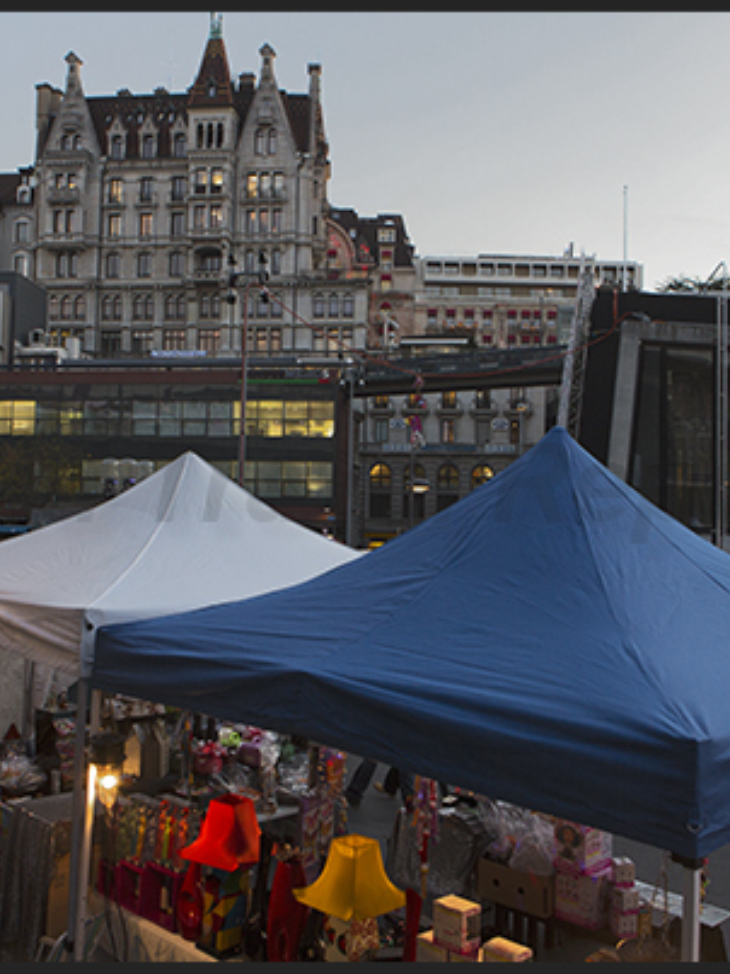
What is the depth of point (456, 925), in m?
5.301
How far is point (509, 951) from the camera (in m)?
5.209
